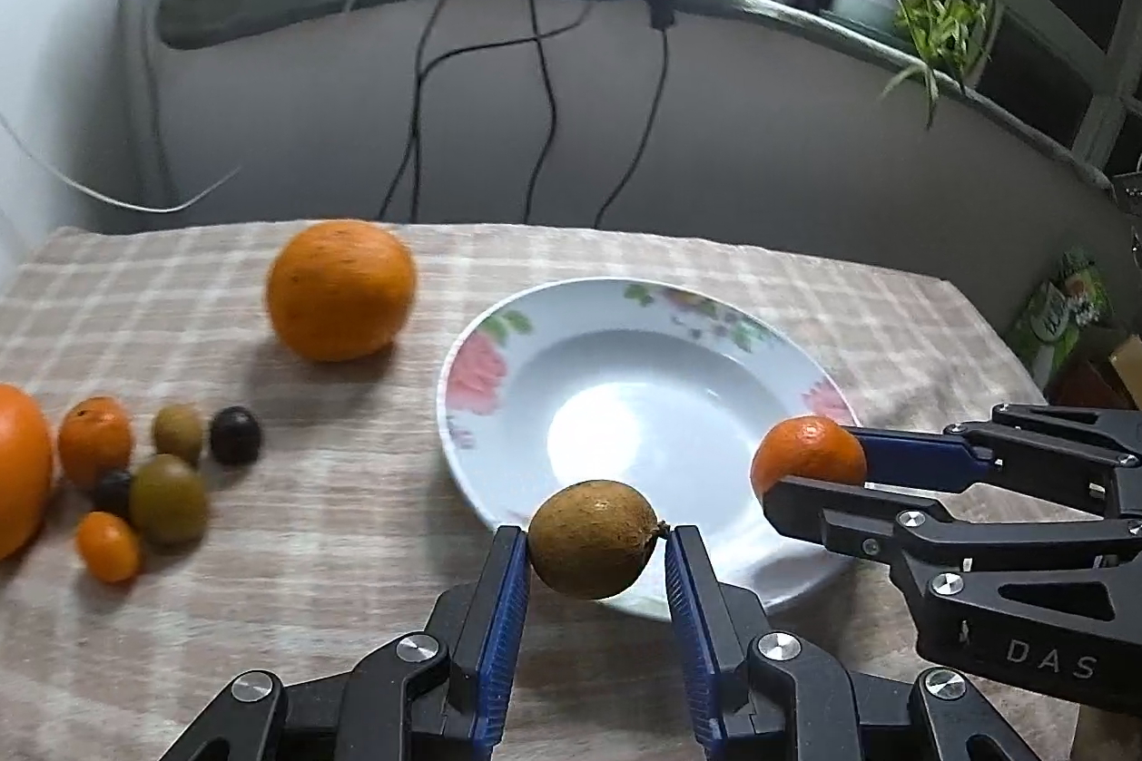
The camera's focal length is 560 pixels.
> Passing an item from the spot of the potted plant to the spot of the small brown round fruit at pixel 591,539, which image direction does it move: left or right?
Left.
> Sorting items by how far they are from the camera, farthest first, does the small brown round fruit at pixel 591,539 come after the potted plant?
Yes.
> Mirror this picture across its vertical midline: is the potted plant now right or left of centre?
Left.
> Rotating the picture 90 degrees counterclockwise, which would sit farther left, the small brown round fruit at pixel 591,539 or the potted plant?
The potted plant.
> Tearing strips off a print of this image starting at its bottom, which of the small brown round fruit at pixel 591,539 or the potted plant is torn away first?
The small brown round fruit.
